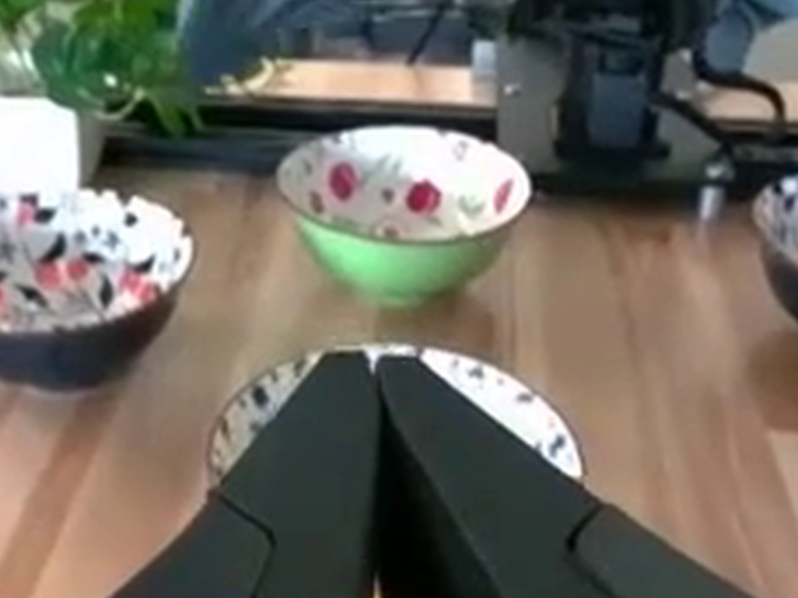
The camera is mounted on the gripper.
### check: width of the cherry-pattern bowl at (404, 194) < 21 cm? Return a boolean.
true

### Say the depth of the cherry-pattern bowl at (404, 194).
approximately 589 mm

